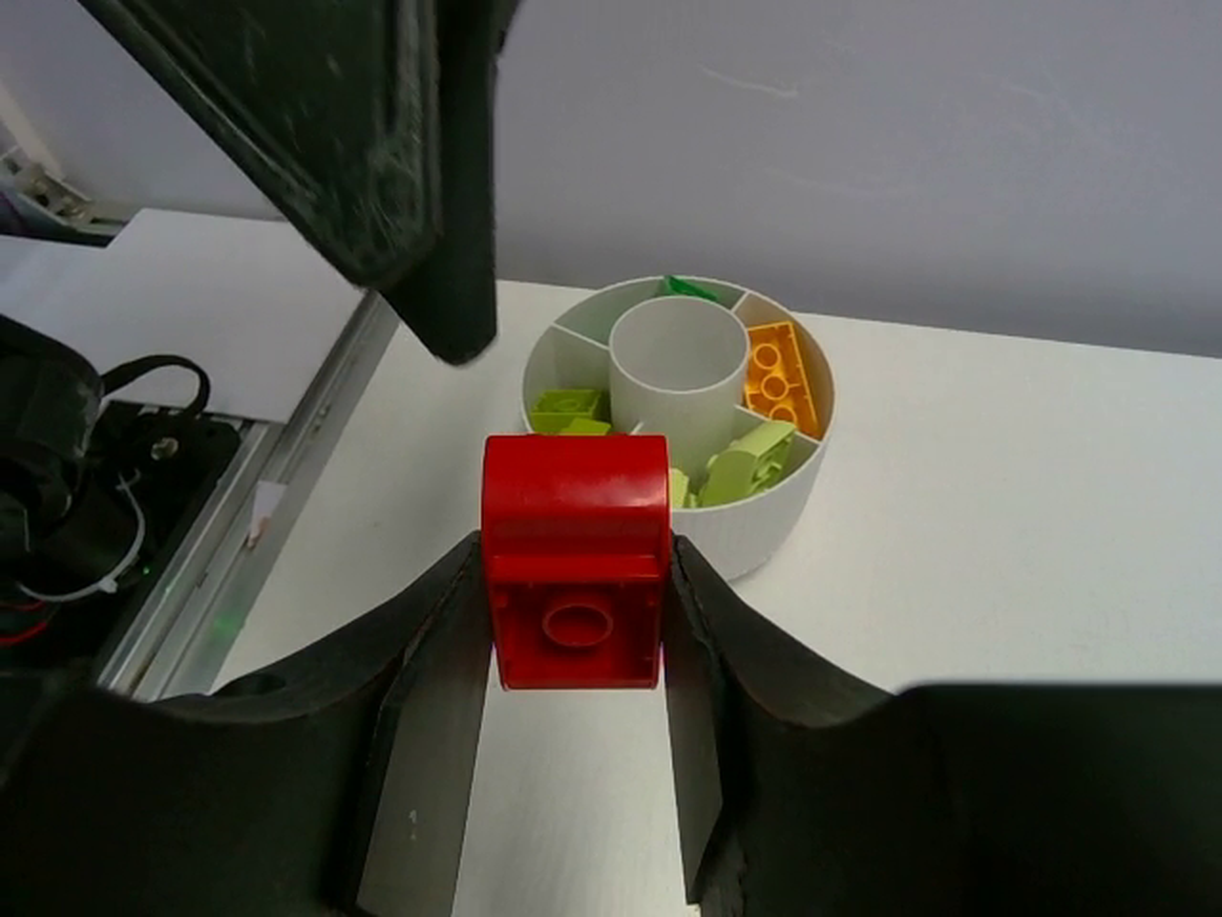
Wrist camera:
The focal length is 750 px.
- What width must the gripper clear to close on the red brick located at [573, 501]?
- around 3.2 centimetres
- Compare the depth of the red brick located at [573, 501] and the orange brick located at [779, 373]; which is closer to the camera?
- the red brick
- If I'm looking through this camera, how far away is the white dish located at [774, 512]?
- around 33.0 centimetres
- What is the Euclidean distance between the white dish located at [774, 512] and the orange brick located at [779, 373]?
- around 8.3 centimetres
